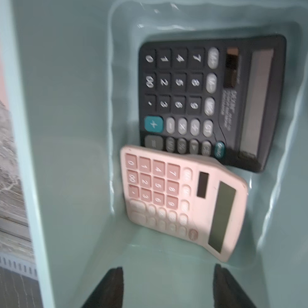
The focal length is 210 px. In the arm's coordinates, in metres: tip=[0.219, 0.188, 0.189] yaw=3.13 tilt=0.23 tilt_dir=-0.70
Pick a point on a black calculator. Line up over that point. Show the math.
Black calculator: at (205, 99)
Where the gripper would land: (193, 173)
Gap right in the image ≈ 0.008 m
Gap up in the image ≈ 0.067 m
Image right, in the arm's axes = (cos(yaw), sin(yaw)) = (cos(3.13), sin(3.13)) = (-1.000, 0.012)
Image up, in the arm's axes = (-sin(yaw), cos(yaw)) = (-0.012, -1.000)
Move = gap right × image right + gap up × image up = 0.008 × (-1.000, 0.012) + 0.067 × (-0.012, -1.000) = (-0.009, -0.067) m
New position = tip + move = (0.219, 0.188) + (-0.009, -0.067) = (0.210, 0.121) m
Length of the move = √((-0.009)² + (-0.067)²) = 0.068 m
Lined up to begin with (within 0.02 m)? 0.068 ≥ 0.02, so no
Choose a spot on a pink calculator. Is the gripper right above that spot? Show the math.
Pink calculator: at (184, 202)
Where the gripper would land: (193, 173)
Gap right in the image ≈ -0.010 m
Gap up in the image ≈ -0.034 m
Image right, in the arm's axes = (cos(yaw), sin(yaw)) = (cos(3.13), sin(3.13)) = (-1.000, 0.012)
Image up, in the arm's axes = (-sin(yaw), cos(yaw)) = (-0.012, -1.000)
Move = gap right × image right + gap up × image up = -0.010 × (-1.000, 0.012) + (-0.034) × (-0.012, -1.000) = (0.010, 0.034) m
New position = tip + move = (0.219, 0.188) + (0.010, 0.034) = (0.229, 0.222) m
Length of the move = √(0.010² + 0.034²) = 0.035 m
Lined up (within 0.02 m)? 0.035 ≥ 0.02, so no
